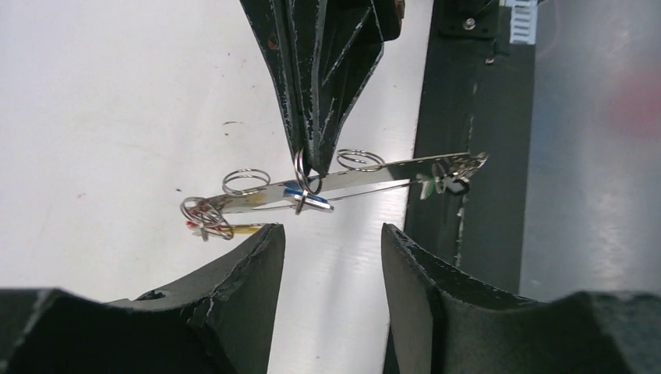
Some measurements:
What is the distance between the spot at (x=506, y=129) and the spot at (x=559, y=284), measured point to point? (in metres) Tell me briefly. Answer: It's about 0.176 m.
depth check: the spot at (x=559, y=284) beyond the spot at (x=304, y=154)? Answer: yep
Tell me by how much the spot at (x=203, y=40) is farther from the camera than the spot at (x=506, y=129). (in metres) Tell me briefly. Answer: The gap is 0.072 m.
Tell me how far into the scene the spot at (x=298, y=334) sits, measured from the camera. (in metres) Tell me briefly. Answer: Maybe 0.366 m.
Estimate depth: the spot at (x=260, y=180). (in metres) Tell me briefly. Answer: Estimated at 0.409 m.
